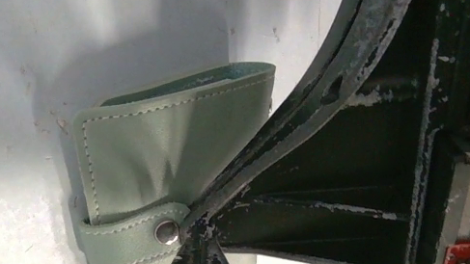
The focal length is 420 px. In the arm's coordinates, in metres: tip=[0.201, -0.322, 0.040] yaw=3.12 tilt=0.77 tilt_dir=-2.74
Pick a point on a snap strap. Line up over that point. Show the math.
Snap strap: at (125, 237)
Spot straight below the gripper: (181, 232)
Offset right in the image ≈ -0.019 m
Offset up in the image ≈ 0.005 m
Image right, in the arm's axes = (cos(yaw), sin(yaw)) = (cos(3.12), sin(3.12)) = (-1.000, 0.022)
Image up, in the arm's axes = (-sin(yaw), cos(yaw)) = (-0.022, -1.000)
Move = offset right × image right + offset up × image up = -0.019 × (-1.000, 0.022) + 0.005 × (-0.022, -1.000) = (0.019, -0.005) m
Target = tip + move = (0.201, -0.322) + (0.019, -0.005) = (0.220, -0.327) m
Distance to move = √(0.019² + (-0.005)²) = 0.01965 m
Already lined up (within 0.02 m)? 0.01965 < 0.02, so yes
